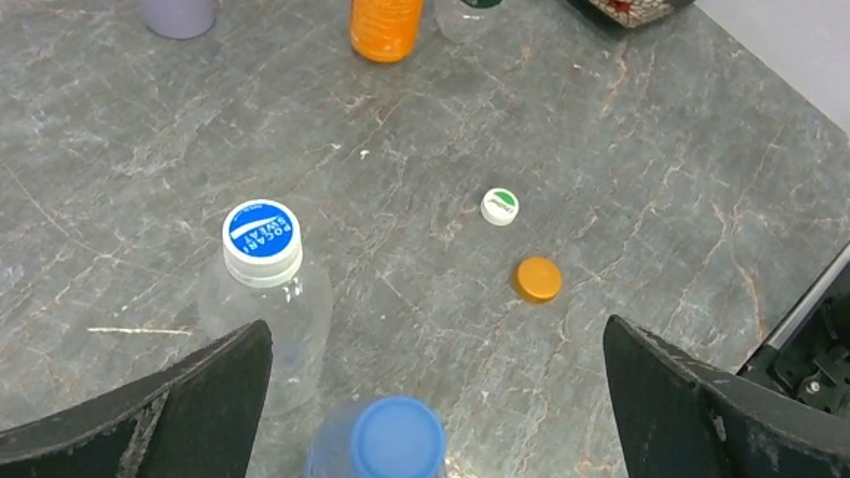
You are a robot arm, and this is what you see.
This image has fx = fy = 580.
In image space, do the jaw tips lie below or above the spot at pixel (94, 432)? Above
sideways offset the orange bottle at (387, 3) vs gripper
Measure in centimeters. Left: 4.6 cm
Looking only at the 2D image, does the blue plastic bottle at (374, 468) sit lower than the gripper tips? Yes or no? Yes
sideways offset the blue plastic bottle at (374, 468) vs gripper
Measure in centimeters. Left: 2.1 cm
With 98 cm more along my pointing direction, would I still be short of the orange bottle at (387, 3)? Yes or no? No
